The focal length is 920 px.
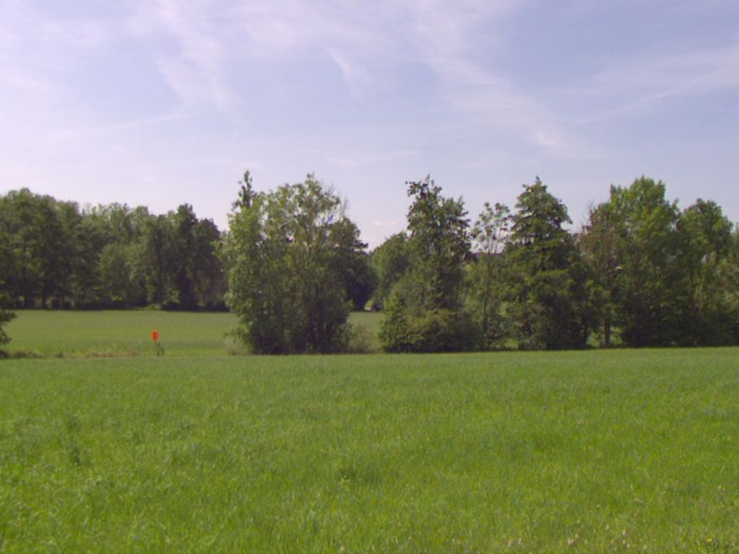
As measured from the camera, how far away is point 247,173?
73508 mm

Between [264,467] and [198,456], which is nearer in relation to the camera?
[264,467]

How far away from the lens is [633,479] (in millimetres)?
9481

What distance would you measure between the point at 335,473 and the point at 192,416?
5.07 metres

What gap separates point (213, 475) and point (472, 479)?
265 centimetres

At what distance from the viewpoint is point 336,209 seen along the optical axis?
243 ft

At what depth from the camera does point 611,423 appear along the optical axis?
14050 millimetres

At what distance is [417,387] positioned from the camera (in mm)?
21060

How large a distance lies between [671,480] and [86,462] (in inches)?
232

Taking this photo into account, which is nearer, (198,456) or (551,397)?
(198,456)

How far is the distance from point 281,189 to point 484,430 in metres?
63.3

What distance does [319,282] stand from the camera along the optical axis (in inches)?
2914

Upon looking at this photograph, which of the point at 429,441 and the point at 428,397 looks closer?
the point at 429,441

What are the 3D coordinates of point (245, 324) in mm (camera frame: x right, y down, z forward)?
(-9888, 3673, 72844)

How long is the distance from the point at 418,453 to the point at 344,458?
142cm

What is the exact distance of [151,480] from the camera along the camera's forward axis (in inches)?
319

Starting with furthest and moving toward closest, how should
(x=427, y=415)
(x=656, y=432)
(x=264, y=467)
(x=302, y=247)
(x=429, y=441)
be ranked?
(x=302, y=247), (x=427, y=415), (x=656, y=432), (x=429, y=441), (x=264, y=467)

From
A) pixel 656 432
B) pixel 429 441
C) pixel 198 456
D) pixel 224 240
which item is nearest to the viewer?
pixel 198 456

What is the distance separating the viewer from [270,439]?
10849 millimetres

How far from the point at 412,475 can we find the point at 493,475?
1032mm

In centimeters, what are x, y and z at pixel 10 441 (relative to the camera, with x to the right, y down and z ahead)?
(-418, 184, 1036)

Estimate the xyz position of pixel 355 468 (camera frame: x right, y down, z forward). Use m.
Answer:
(-0.15, 1.83, 9.03)

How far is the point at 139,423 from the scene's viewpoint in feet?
42.5
